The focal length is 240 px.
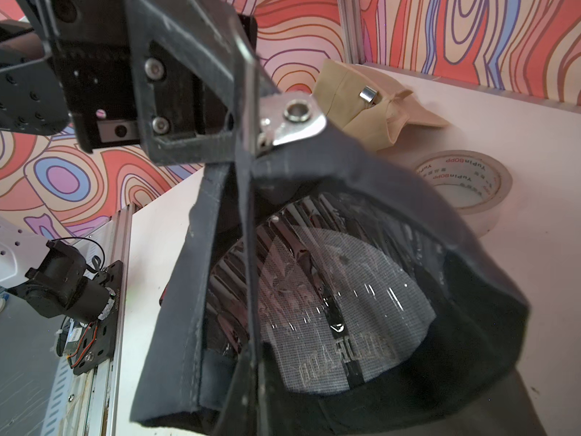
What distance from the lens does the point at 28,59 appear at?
0.476ft

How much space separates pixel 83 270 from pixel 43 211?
0.35 metres

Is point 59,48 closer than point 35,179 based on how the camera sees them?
Yes

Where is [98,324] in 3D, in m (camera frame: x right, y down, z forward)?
(-0.336, 0.174, 0.387)

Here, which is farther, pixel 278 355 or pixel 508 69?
pixel 508 69

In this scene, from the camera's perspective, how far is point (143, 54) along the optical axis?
0.323ft

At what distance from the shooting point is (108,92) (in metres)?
0.11

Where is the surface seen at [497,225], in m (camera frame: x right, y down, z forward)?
(0.232, 0.008, 0.311)

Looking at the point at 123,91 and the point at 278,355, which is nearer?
the point at 123,91

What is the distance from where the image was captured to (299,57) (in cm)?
63.9

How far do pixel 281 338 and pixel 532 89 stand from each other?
514 mm

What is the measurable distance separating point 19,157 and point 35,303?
1.218ft

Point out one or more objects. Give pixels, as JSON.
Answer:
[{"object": "metal buckle", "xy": [294, 113]}]

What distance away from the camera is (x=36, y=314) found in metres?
0.47

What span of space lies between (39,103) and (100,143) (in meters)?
0.10

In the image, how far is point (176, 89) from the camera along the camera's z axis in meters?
0.11

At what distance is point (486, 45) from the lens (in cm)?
44.5

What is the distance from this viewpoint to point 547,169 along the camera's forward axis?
336 mm
